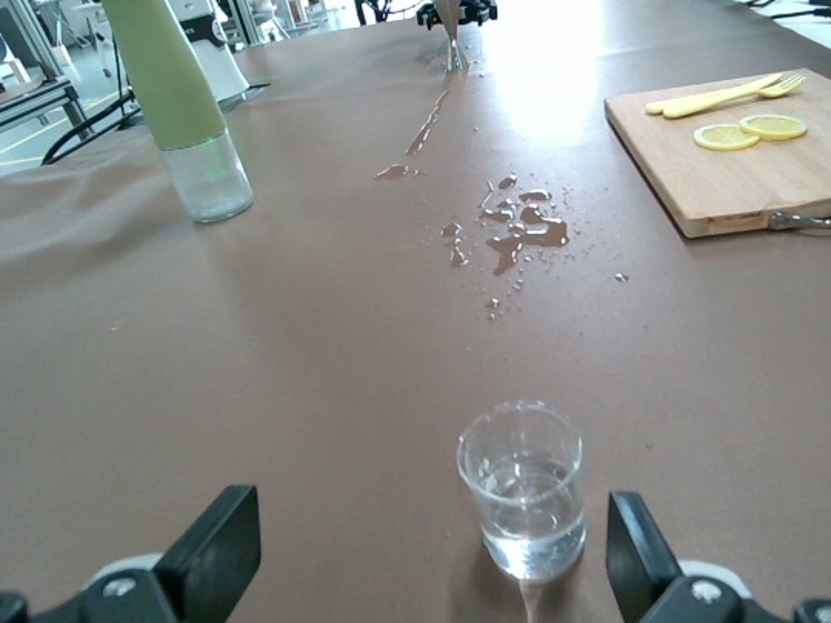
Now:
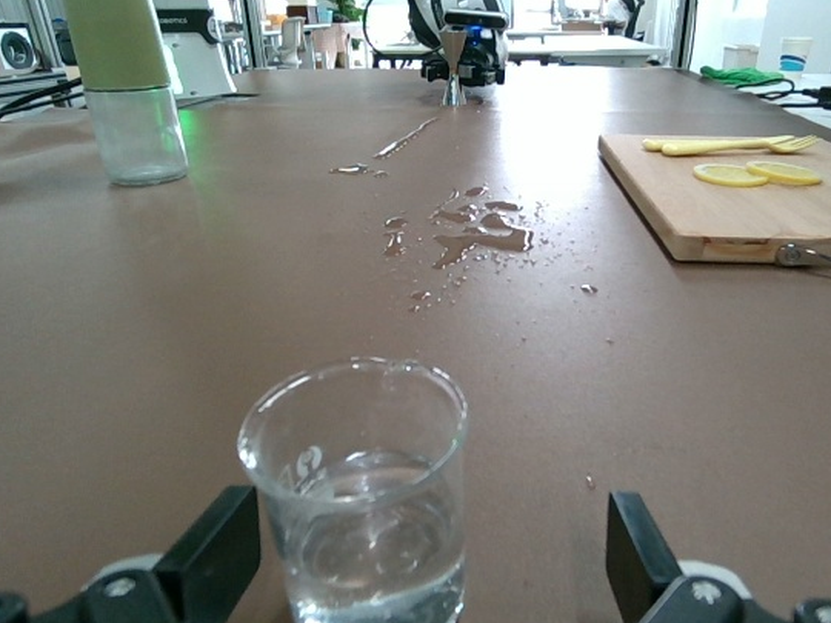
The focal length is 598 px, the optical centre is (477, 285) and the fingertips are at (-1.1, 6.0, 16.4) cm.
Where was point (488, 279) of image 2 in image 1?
[541, 279]
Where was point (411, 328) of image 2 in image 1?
[494, 336]
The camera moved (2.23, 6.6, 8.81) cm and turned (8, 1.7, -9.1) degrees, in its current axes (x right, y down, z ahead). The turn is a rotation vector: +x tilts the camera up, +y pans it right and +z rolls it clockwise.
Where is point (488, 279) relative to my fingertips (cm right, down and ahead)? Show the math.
Match in image 1: (541, 279)
Lens distortion: small
With the camera's turn undone = (541, 279) rotated by (-8, -1.7, 9.1) degrees = (517, 371)
Parallax in y = 371 - 279 = 92 px
Pixels from centre = 371 - 285 = 86 px
Depth = (focal length · move down - pixels from centre · move ahead) / parallax = (598 · 6.6 - 86 · 8.81) / 92 = (3946.8 - 757.66) / 92 = 3189.14 / 92 = 34.7 cm
Right of the camera = (x - centre x) · depth / focal length = (488 - 477) · 34.7 / 598 = 0.6 cm
Down from the camera = (y - centre y) · depth / focal length = (279 - 285) · 34.7 / 598 = -0.3 cm
Offset = (right, down, depth) - fingertips = (0.6, -0.3, 34.7) - (-1.1, 6.0, 16.4) = (1.7, -6.3, 18.3) cm
Between the fingers? no
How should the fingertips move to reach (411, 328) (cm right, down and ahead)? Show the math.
Match in image 1: (494, 336)
Lens distortion: small
With the camera's turn undone = (494, 336) rotated by (-8, -1.7, 9.1) degrees = (461, 422)
Parallax in y = 422 - 328 = 94 px
Pixels from centre = 422 - 285 = 137 px
Depth = (focal length · move down - pixels from centre · move ahead) / parallax = (598 · 6.6 - 137 · 8.81) / 94 = (3946.8 - 1206.97) / 94 = 2739.83 / 94 = 29.1 cm
Right of the camera = (x - centre x) · depth / focal length = (411 - 477) · 29.1 / 598 = -3.2 cm
Down from the camera = (y - centre y) · depth / focal length = (328 - 285) · 29.1 / 598 = 2.1 cm
Offset = (right, down, depth) - fingertips = (-3.2, 2.1, 29.1) - (-1.1, 6.0, 16.4) = (-2.1, -3.9, 12.7) cm
Between the fingers? no
